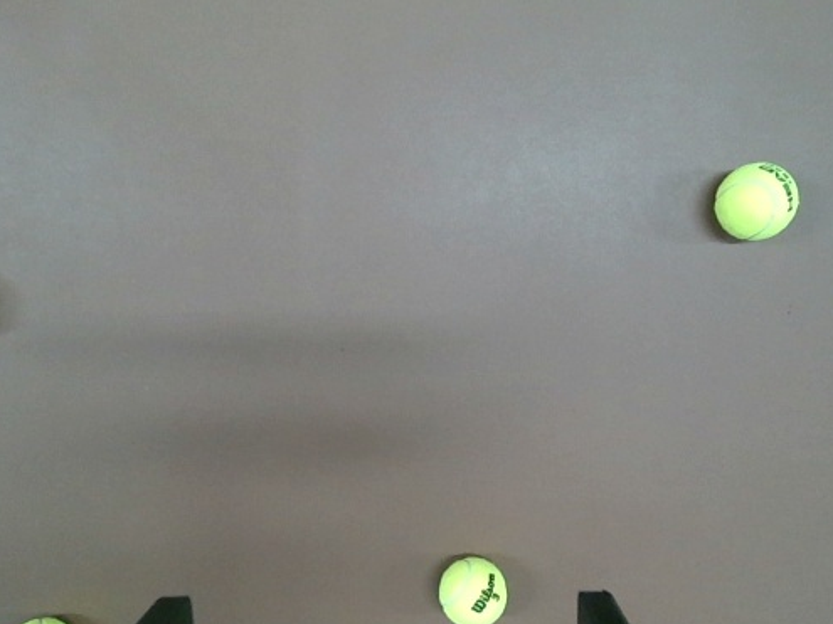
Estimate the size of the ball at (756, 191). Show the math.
Real span ≈ 6.4 cm
Edges: (756, 163), (756, 239)
Span in the image = 239 − 163 = 76 px
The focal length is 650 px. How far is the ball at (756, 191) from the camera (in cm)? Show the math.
Depth = focal length × real span / span in the image = 650 × 6.4 / 76 = 54.7 cm
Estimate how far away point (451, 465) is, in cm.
66.3
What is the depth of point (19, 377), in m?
0.658
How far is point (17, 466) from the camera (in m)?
0.677
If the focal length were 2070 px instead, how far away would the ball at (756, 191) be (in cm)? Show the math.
Depth = focal length × real span / span in the image = 2070 × 6.4 / 76 = 174.3 cm
